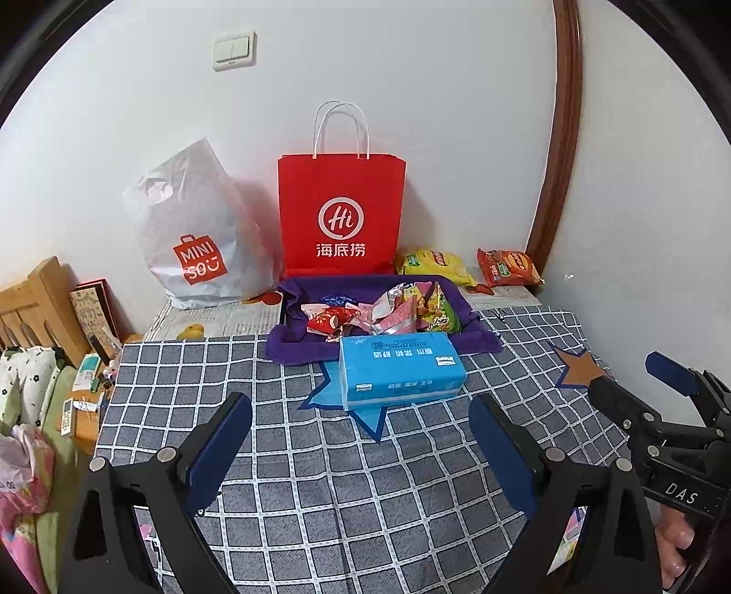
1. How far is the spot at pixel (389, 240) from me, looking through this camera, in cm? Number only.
53.4
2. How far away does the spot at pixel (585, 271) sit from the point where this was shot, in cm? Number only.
54.2
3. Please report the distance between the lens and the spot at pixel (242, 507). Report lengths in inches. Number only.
8.8
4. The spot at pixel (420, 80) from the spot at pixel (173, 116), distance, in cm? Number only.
52.0
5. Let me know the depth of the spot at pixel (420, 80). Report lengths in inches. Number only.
16.5
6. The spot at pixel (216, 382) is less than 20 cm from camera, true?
no
